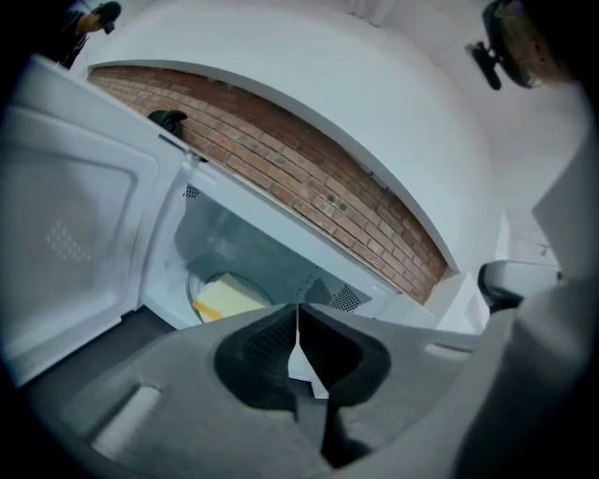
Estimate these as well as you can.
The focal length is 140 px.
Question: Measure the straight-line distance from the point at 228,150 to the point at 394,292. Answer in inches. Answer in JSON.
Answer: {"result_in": 30.8}

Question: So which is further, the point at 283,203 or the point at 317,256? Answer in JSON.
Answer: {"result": "point at 283,203"}

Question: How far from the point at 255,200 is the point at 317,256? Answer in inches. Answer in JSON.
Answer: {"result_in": 3.7}

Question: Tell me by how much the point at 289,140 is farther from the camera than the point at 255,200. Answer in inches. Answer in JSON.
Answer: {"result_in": 17.3}

